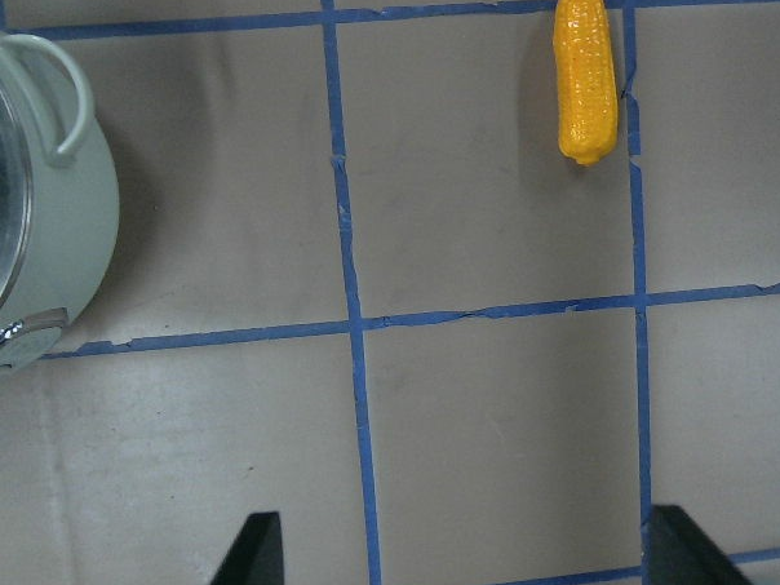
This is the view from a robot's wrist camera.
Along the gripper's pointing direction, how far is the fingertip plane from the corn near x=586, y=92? 11.4 inches more.
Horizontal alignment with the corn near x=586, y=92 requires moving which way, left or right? The corn near x=586, y=92? right.
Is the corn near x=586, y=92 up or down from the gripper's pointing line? Move up.
